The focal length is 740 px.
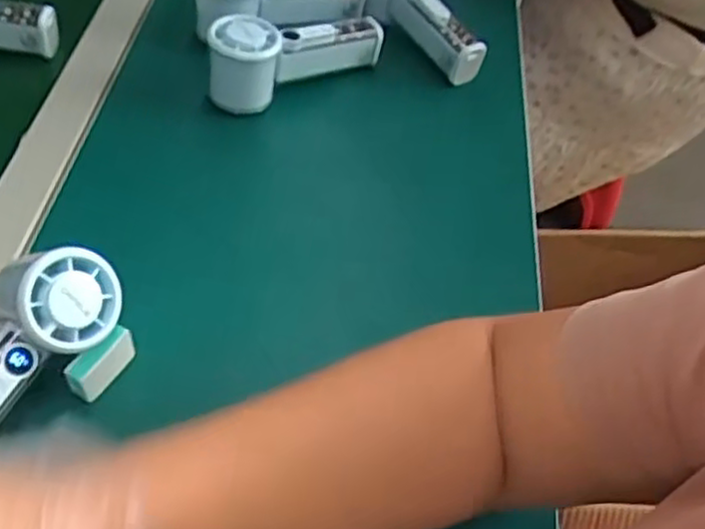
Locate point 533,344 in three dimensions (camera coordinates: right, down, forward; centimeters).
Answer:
(8.5, 3.7, 34.9)

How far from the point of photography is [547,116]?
927 millimetres

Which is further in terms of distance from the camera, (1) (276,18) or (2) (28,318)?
(1) (276,18)

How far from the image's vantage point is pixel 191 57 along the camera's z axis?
631 millimetres

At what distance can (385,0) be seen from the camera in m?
0.654

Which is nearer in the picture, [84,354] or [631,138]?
[84,354]

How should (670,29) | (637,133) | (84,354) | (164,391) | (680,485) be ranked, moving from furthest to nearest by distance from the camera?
(637,133) > (670,29) > (164,391) > (84,354) > (680,485)

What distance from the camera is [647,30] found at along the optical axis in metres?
0.857

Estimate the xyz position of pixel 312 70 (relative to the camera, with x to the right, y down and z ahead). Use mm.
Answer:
(-33, -160, 604)

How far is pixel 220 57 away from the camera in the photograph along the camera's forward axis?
0.541 m

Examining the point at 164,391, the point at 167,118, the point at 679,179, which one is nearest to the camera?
the point at 167,118

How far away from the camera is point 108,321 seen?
411mm

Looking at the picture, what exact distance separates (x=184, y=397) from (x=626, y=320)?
21.83 inches

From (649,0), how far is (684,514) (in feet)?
2.186

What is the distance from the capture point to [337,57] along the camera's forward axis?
60.8 cm

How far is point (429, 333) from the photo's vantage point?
14.95 inches

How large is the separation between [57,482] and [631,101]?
31.30 inches

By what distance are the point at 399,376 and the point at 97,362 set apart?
0.577 feet

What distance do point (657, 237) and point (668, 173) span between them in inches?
8.26

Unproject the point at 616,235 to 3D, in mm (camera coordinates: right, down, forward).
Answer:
(348, -38, 982)

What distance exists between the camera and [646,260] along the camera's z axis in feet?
3.290

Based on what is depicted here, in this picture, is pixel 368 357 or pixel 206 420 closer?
pixel 206 420

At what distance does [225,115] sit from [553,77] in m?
0.481
